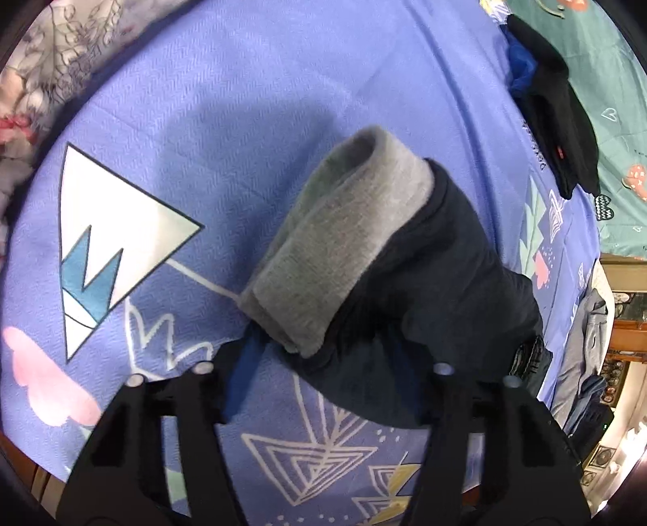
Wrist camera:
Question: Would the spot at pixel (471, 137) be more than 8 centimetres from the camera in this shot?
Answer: Yes

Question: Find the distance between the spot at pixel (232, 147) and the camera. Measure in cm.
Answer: The spot at pixel (232, 147) sits about 11.2 centimetres away.

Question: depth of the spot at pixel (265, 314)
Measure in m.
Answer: It's about 0.103 metres away.

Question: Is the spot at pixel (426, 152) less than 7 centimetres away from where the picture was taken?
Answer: No

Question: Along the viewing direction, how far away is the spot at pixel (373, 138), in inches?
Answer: The spot at pixel (373, 138) sits about 3.2 inches away.

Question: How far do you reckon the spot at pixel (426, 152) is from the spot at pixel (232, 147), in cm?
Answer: It comes to 13.5 centimetres.

